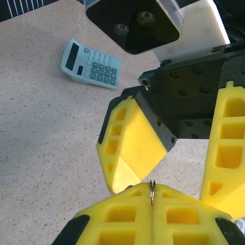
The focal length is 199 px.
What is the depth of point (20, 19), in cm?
56.3
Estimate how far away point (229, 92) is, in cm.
9.6
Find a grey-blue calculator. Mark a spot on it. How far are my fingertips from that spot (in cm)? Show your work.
Where the fingertips would meet: pixel (151, 195), depth: about 9.3 cm
Grey-blue calculator: pixel (92, 63), depth: about 51.8 cm
Forward = object depth - fingertip depth = 51.8 - 9.3 = 42.5 cm
Right of the fingertips: about -15.0 cm
Down from the fingertips: about -18.6 cm
Straight-line distance = sqrt(forward^2 + right^2 + down^2) = sqrt(42.5^2 + (-15.0)^2 + (-18.6)^2) = 48.8 cm
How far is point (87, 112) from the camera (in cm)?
46.2
